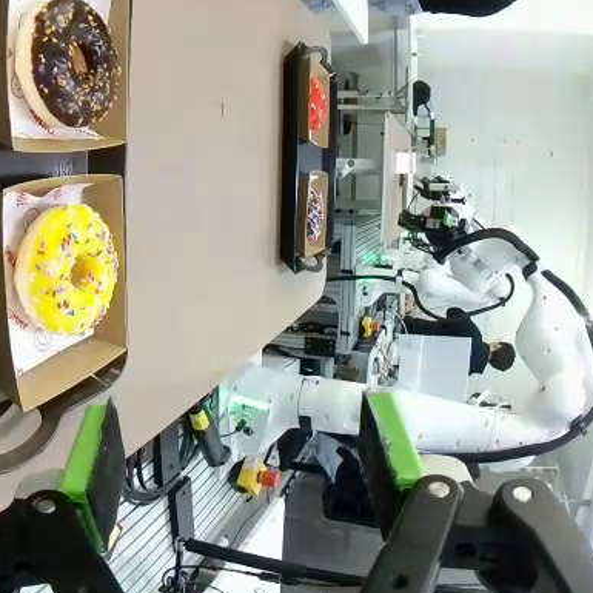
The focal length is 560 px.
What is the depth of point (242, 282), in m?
0.77
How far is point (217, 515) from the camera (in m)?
1.10
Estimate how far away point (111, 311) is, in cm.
43.8
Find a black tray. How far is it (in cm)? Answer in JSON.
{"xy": [304, 156], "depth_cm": 91.4}
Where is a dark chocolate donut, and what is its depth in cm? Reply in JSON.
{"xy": [77, 97], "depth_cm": 35.6}
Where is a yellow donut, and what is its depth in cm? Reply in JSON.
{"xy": [67, 256], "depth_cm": 36.0}
